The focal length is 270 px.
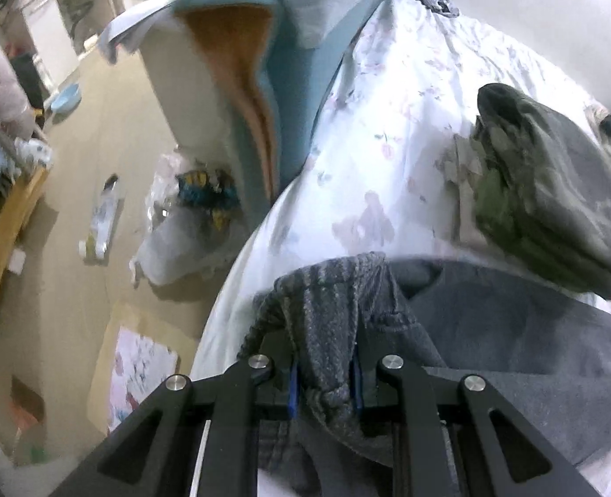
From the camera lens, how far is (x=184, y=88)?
1.380 ft

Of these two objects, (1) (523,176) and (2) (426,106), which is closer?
(1) (523,176)

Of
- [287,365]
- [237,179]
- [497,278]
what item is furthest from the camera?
[237,179]

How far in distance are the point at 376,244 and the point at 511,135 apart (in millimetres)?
191

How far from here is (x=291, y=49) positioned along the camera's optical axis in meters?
0.122

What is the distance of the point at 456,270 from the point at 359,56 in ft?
1.123

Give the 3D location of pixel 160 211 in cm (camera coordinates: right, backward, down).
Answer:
(-37.5, -62.2, -9.1)

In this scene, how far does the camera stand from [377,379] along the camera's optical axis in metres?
0.074

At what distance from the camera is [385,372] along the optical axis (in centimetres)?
7.4

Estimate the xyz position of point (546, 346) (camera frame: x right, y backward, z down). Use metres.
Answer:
(0.271, -0.202, 0.116)

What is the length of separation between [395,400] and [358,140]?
24.7 centimetres

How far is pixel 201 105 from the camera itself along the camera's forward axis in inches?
17.76

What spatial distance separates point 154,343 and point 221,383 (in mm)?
544

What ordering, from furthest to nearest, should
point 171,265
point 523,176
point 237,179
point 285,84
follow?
point 171,265, point 237,179, point 523,176, point 285,84

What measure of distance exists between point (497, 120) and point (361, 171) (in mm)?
177

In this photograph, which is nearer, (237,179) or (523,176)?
(523,176)

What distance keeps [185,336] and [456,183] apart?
0.562 m

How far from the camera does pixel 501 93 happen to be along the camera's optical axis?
0.672 ft

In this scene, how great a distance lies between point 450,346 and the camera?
0.659 ft

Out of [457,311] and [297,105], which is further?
[457,311]

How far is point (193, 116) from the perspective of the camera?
50.2 cm

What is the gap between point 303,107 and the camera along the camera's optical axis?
17.9 centimetres

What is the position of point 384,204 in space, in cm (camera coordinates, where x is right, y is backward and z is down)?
(7.6, -25.1, -4.2)
